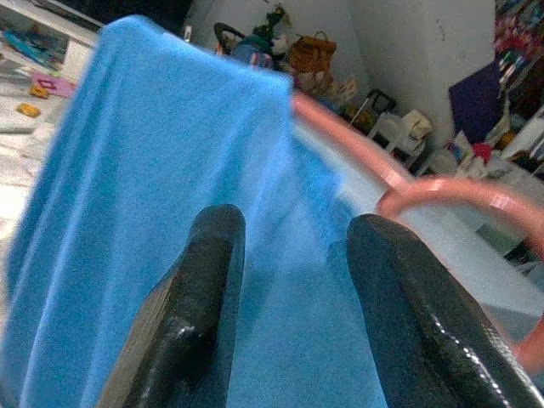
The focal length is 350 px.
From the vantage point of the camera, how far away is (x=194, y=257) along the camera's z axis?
0.226 ft

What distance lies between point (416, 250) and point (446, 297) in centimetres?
1.3

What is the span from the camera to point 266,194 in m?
0.138

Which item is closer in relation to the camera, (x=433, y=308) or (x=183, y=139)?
(x=433, y=308)

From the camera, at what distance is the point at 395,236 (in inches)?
3.15

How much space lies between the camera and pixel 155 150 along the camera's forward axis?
19.3 centimetres

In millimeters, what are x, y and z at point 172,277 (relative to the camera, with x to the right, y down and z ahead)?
(-19, 14, 65)

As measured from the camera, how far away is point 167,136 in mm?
190

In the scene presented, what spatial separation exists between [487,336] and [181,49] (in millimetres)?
202

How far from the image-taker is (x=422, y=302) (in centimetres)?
6.2

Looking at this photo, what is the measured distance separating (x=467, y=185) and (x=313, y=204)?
0.181ft

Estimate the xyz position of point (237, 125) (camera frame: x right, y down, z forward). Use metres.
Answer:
(-0.017, -0.036, 0.161)

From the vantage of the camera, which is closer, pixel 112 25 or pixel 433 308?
pixel 433 308

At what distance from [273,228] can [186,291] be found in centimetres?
7.4

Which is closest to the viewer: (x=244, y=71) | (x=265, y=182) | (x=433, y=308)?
(x=433, y=308)

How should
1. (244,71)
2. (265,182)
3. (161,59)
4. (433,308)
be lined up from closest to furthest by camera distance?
(433,308), (265,182), (244,71), (161,59)

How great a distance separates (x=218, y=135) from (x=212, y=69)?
0.136 ft

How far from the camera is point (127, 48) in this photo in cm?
22.0

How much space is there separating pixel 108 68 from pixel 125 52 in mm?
15

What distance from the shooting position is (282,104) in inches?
5.84

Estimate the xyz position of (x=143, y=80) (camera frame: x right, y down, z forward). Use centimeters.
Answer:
(-8.0, -7.5, 21.0)

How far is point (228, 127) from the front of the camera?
0.165 m

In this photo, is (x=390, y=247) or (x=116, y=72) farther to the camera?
(x=116, y=72)
